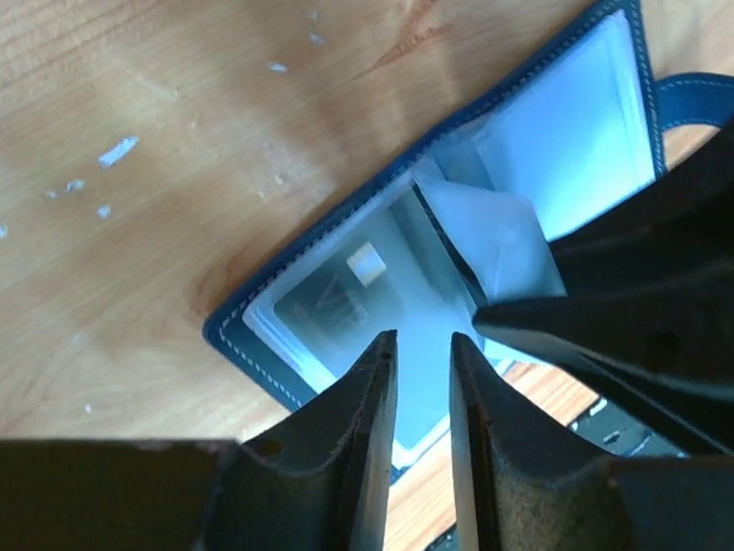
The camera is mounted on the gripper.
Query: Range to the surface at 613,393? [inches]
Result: 5.6 in from the camera.
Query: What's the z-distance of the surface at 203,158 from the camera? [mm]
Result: 125 mm.
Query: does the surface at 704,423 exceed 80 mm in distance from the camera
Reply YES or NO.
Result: YES
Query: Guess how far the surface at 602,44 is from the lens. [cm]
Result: 15.6 cm or so.
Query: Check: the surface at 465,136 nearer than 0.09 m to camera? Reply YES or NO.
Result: NO
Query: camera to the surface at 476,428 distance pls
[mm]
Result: Looks like 83 mm.
